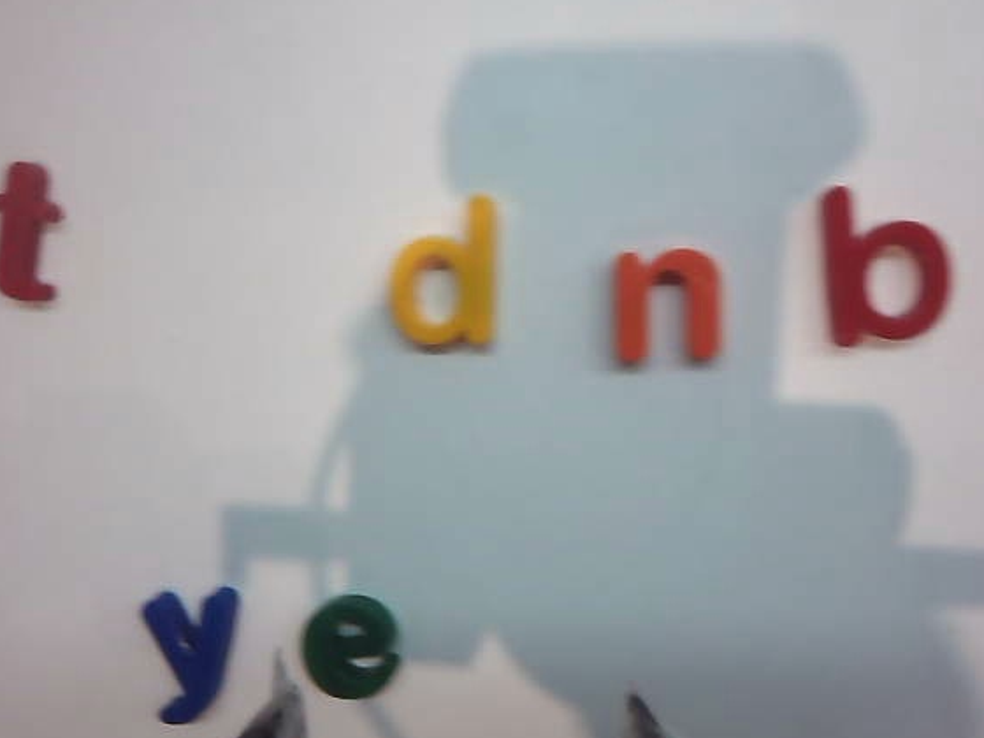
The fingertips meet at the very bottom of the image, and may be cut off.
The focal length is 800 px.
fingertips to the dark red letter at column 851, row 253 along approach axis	9cm
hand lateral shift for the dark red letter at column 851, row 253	right 7cm
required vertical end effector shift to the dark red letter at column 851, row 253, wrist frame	up 2cm
